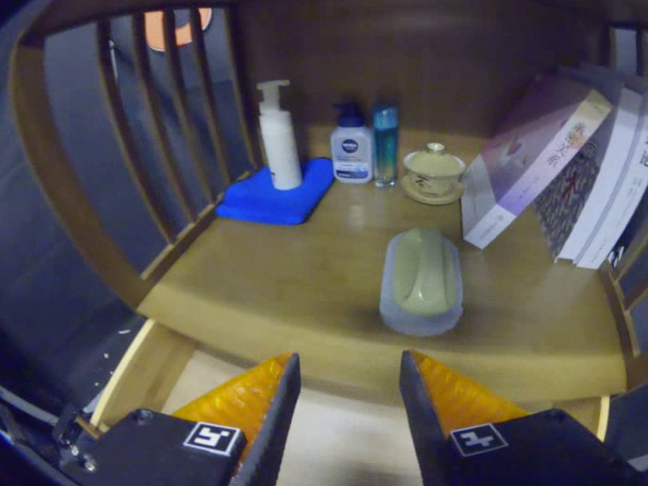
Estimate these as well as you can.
Question: Tell me which of pixel (531, 388) and the pulled-out drawer at (142, 373) is more distant from the lens.
Answer: the pulled-out drawer at (142, 373)

Question: Which of the two, the green soap bar at (421, 283) or the small lotion bottle at (352, 147), is further from the camera?
Answer: the small lotion bottle

Question: Is pixel (522, 381) nearer than 10 cm to the camera or not?
Answer: no

